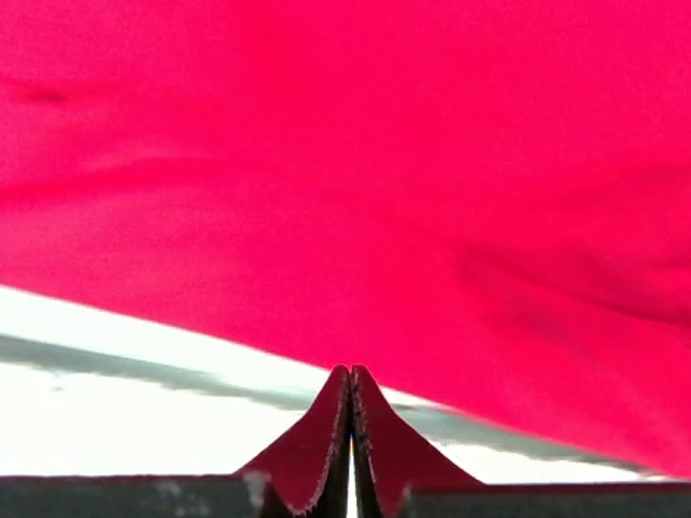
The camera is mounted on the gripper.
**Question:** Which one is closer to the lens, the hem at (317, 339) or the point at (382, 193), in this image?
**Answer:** The point at (382, 193).

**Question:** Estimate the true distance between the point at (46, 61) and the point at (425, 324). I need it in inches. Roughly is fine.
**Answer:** 6 in

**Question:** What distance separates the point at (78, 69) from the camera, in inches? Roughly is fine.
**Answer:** The point at (78, 69) sits about 8 in away.

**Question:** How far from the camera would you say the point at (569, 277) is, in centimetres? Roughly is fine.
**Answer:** About 16 cm from the camera.

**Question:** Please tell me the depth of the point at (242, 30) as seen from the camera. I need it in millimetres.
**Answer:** That's 165 mm.

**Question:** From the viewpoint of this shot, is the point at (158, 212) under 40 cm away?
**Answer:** Yep

